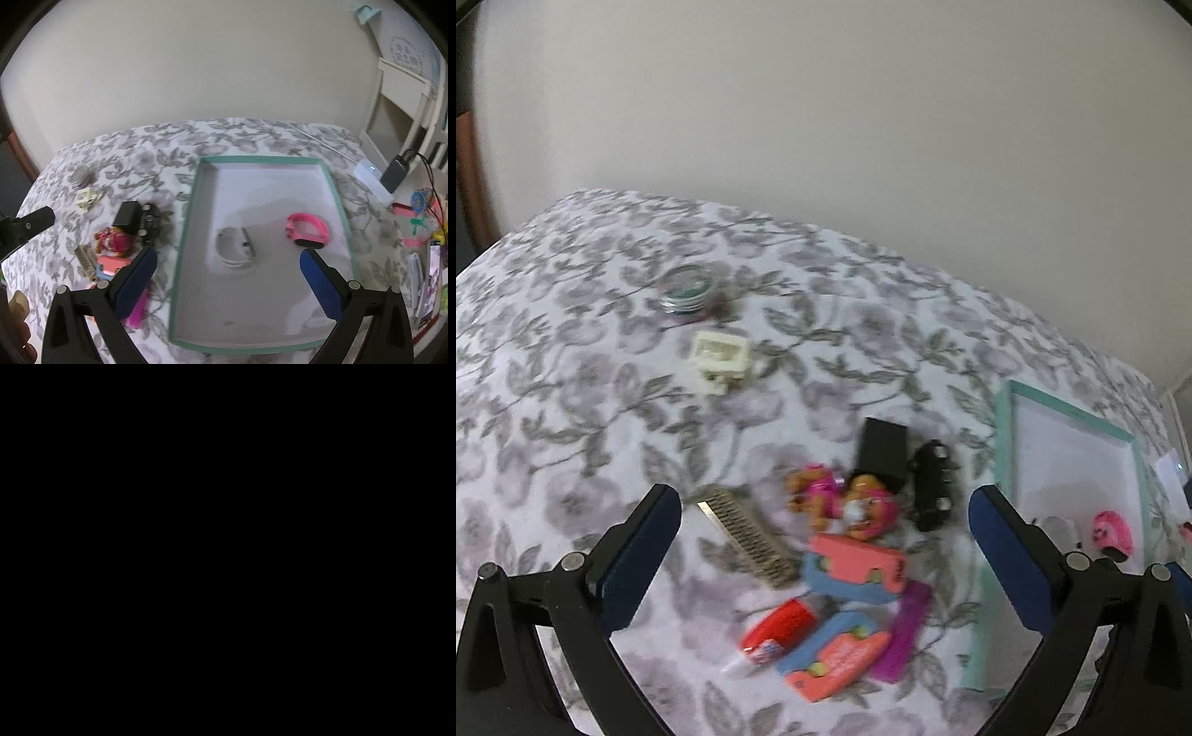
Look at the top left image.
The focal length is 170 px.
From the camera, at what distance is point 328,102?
37.9 centimetres

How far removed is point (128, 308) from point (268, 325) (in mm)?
165

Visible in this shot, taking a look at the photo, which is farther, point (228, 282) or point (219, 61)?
point (219, 61)

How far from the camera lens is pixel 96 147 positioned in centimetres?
45.3

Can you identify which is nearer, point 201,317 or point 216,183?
point 201,317

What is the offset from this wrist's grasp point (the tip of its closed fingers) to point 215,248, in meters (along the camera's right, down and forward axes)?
(-0.015, 0.028, 0.077)

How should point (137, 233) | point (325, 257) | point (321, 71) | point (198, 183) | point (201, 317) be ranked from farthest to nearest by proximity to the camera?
point (321, 71) → point (198, 183) → point (137, 233) → point (325, 257) → point (201, 317)

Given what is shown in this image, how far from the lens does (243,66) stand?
34.8 cm

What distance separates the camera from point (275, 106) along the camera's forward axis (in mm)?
419

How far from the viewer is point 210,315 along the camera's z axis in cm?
17.0

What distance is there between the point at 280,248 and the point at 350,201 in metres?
0.17

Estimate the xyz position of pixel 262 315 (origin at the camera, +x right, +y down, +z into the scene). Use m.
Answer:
(0.042, 0.139, 0.166)

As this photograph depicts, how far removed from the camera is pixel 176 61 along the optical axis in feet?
1.13

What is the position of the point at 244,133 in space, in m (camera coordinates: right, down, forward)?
(0.043, -0.156, 0.399)

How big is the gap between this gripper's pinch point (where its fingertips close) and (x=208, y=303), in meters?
0.11

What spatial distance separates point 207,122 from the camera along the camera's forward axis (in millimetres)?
444

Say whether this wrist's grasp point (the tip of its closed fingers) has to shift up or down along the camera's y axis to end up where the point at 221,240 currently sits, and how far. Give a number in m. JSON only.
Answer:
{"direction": "down", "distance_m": 0.021}

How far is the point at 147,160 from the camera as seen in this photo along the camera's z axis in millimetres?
360

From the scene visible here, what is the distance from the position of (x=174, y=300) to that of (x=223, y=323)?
2.52 inches

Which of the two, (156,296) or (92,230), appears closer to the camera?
(156,296)

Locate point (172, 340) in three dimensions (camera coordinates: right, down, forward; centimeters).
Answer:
(-6.2, 16.6, 14.1)

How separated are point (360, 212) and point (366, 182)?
0.09 meters

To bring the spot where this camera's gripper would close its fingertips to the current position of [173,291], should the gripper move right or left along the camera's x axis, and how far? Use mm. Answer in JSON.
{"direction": "left", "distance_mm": 62}

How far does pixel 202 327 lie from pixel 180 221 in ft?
0.52

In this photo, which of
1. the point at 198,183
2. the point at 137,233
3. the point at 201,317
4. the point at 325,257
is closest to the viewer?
the point at 201,317

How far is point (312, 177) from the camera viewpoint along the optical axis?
29.1 centimetres
